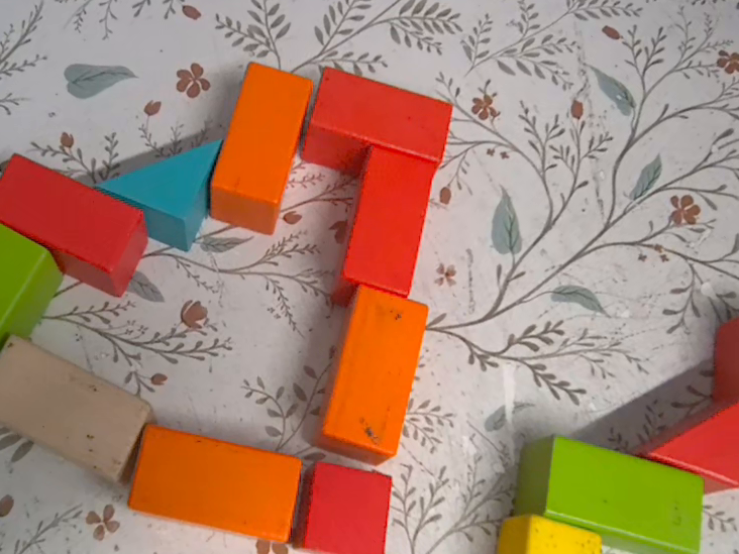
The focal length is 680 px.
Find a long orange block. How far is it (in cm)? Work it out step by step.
Position in the image: (269, 116)
Edges: (238, 225), (280, 70)
Apparent size = sqrt((280 - 238)^2 + (225 - 70)^2) = 161 px
Actual size: about 6.5 cm
Depth = focal length * actual size / apparent size = 680 * 6.5 / 161 = 27.5 cm
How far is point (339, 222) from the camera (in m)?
0.31
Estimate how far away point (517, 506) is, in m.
0.28
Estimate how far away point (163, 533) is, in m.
0.27
